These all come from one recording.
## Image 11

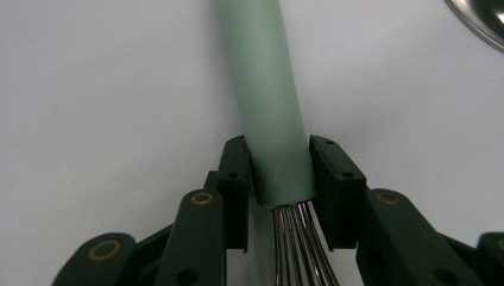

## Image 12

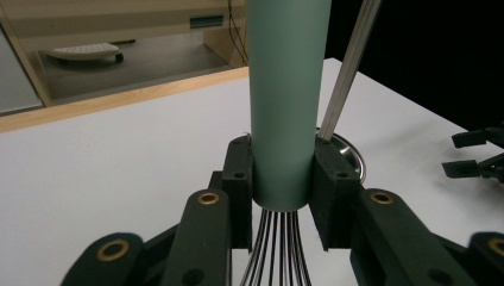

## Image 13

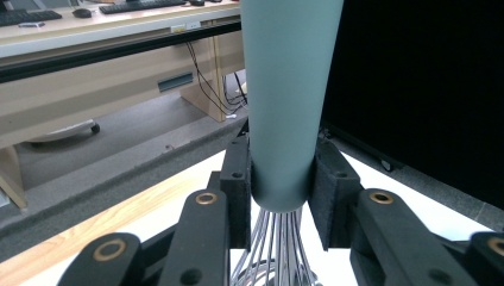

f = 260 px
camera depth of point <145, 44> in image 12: 79.3 inches
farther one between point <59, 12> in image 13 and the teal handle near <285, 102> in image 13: point <59, 12> in image 13
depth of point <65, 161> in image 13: 58.6 inches
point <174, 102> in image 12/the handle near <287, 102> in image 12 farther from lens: point <174, 102> in image 12
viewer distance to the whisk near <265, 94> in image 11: 3.1 inches
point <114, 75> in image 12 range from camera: 63.9 inches
